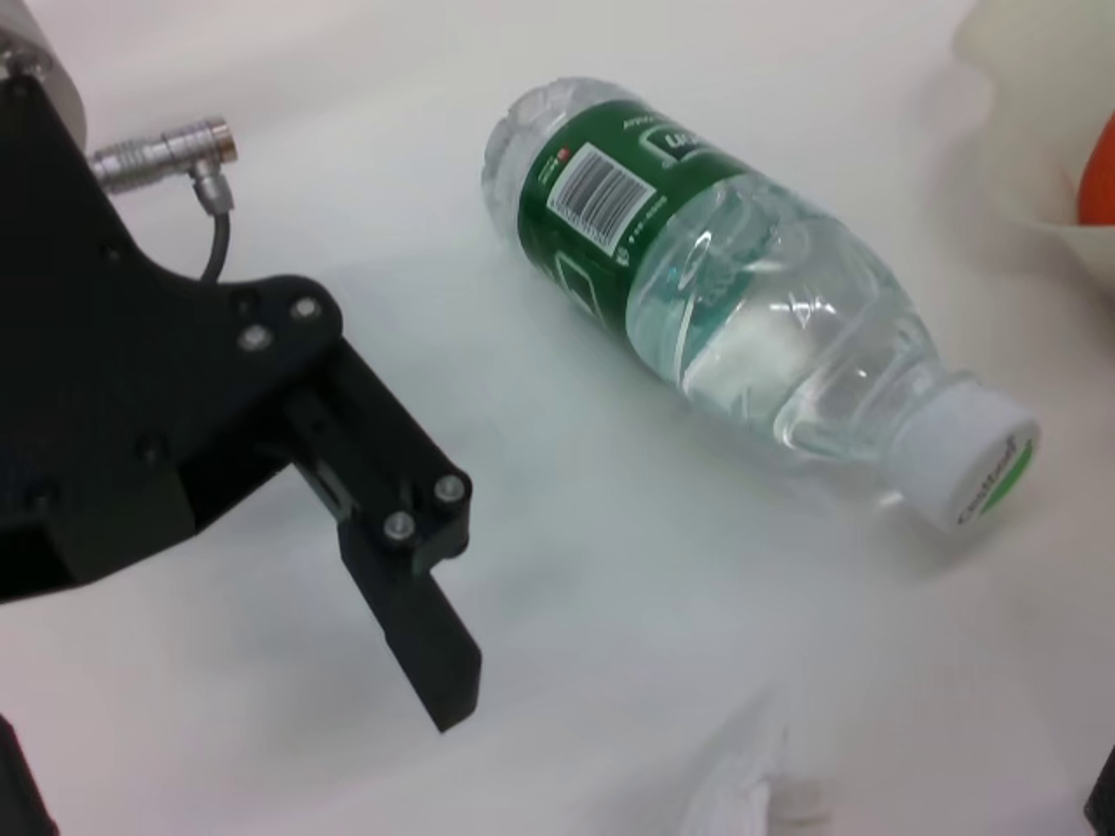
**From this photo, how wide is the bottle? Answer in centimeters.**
Approximately 5.8 cm.

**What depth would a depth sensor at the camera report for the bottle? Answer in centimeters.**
Approximately 25.5 cm.

